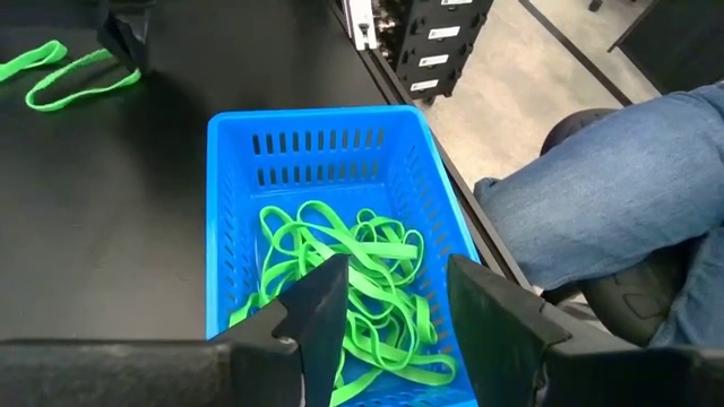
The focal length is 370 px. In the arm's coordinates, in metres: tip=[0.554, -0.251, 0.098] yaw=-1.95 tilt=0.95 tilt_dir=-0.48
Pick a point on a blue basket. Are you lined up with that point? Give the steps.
Blue basket: pixel (231, 170)
Spot straight below the gripper: (363, 339)
Offset right in the picture ≈ -0.073 m
Offset up in the picture ≈ 0.074 m
Picture right, in the arm's axes = (cos(yaw), sin(yaw)) = (cos(-1.95), sin(-1.95)) = (-0.370, -0.929)
Picture up, in the arm's axes = (-sin(yaw), cos(yaw)) = (0.929, -0.370)
Move = offset right * picture right + offset up * picture up = -0.073 * (-0.370, -0.929) + 0.074 * (0.929, -0.370) = (0.096, 0.040) m
New position = tip + move = (0.554, -0.251) + (0.096, 0.040) = (0.650, -0.211) m
Distance to move = sqrt(0.096^2 + 0.040^2) = 0.104 m
Lined up (within 0.02 m)? 0.104 >= 0.02, so no
